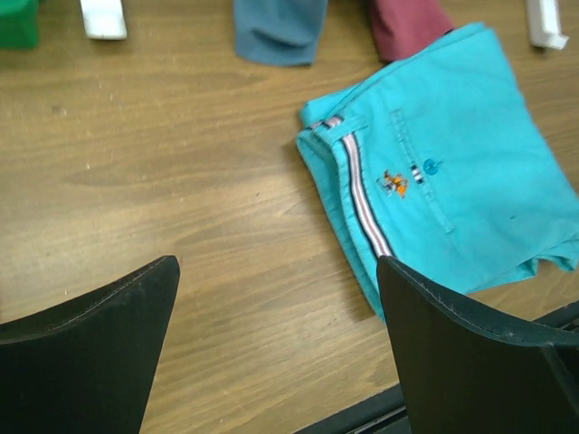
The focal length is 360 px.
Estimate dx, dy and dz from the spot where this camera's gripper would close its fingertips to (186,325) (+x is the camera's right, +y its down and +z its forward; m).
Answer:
(-0.078, 0.066, 0.135)

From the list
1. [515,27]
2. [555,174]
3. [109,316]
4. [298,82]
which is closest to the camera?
[109,316]

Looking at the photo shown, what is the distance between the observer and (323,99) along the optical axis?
33.2 cm

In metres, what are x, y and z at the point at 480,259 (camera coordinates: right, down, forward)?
(0.186, 0.037, 0.346)

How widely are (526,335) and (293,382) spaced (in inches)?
10.58

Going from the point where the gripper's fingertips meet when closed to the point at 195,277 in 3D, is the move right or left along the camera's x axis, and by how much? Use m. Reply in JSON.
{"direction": "left", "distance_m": 0.073}

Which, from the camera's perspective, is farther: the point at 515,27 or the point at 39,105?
the point at 515,27

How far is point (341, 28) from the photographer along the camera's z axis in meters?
0.374

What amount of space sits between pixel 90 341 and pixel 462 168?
0.372 metres

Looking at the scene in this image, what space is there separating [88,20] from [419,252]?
1.092 ft

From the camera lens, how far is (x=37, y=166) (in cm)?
26.6

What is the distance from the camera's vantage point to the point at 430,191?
13.79 inches

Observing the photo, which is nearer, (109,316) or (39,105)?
(109,316)

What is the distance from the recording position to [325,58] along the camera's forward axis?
36.2 centimetres

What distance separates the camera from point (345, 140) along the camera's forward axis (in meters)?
0.296

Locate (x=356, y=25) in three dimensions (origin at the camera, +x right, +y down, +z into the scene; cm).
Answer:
(7.1, -21.2, 38.1)

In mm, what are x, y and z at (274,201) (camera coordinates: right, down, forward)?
(-16, -18, 323)

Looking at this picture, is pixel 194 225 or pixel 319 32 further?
pixel 319 32

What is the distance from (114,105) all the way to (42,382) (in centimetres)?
27.2

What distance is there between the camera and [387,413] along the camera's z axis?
33.4 centimetres

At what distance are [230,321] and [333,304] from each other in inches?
3.76

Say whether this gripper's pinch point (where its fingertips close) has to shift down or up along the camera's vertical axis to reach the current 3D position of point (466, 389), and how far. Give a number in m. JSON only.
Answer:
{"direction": "down", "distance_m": 0.018}

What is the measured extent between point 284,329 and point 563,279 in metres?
0.359

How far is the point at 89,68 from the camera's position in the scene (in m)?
0.287

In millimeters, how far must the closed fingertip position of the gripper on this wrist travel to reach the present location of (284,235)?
172

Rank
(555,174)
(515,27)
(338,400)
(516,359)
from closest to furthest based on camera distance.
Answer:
(516,359) < (338,400) < (555,174) < (515,27)

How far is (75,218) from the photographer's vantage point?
26.9 cm
